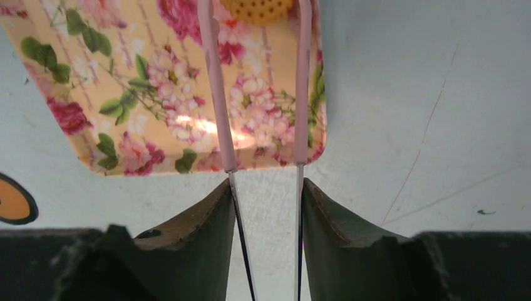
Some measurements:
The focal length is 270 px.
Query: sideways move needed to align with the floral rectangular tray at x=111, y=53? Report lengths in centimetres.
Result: Left 11.3 centimeters
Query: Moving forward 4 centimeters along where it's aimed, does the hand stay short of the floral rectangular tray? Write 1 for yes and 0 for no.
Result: 1
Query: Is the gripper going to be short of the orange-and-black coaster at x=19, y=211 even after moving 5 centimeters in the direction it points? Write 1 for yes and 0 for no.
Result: 1
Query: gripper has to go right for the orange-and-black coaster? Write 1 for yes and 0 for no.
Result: 0
